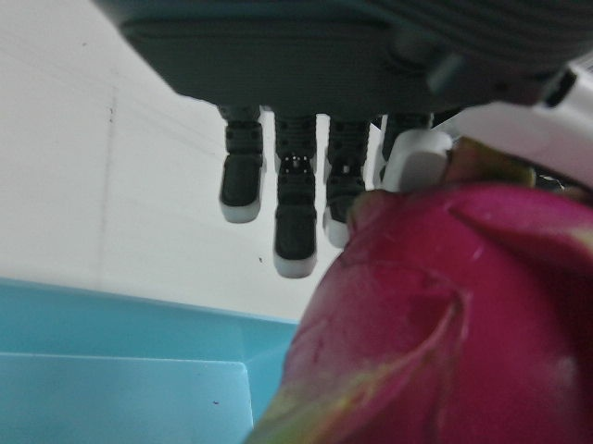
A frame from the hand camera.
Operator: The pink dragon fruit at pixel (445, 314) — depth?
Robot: around 8.3 cm
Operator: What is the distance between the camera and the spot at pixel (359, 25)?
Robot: around 8.2 cm
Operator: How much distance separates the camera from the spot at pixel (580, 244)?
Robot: around 8.6 cm
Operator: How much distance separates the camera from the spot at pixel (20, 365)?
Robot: around 31.8 cm
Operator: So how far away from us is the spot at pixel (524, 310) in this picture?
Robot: around 8.4 cm
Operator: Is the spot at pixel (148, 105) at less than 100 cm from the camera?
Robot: yes
